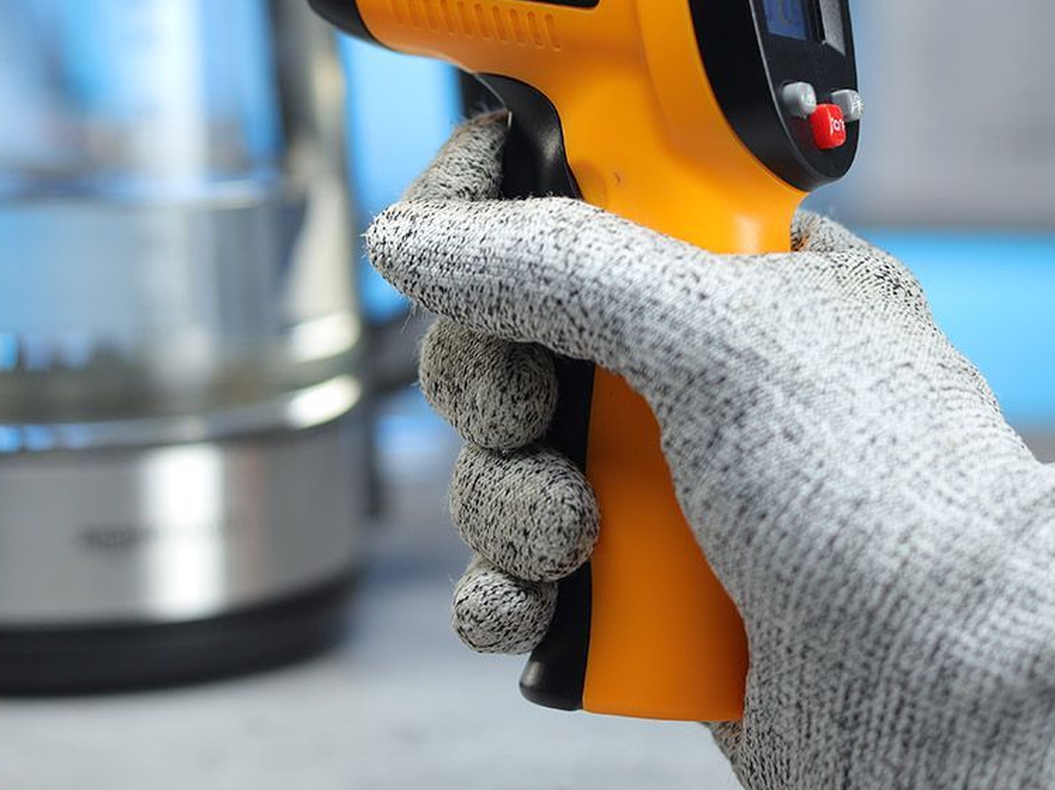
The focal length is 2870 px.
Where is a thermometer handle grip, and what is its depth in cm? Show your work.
Position in the image: (644, 534)
Edge pixels: (524, 85), (664, 717)
Apparent size = sqrt((664 - 524)^2 + (717 - 85)^2) = 647 px
True size ≈ 11.6 cm
Distance from the camera = focal length * true size / apparent size = 2870 * 11.6 / 647 = 51.5 cm
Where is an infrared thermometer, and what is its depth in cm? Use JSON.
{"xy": [614, 118], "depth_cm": 52.3}
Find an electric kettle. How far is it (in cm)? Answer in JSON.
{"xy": [44, 176], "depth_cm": 66.6}
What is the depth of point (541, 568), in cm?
50.9
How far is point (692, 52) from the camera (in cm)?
51.1
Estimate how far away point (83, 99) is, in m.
0.647
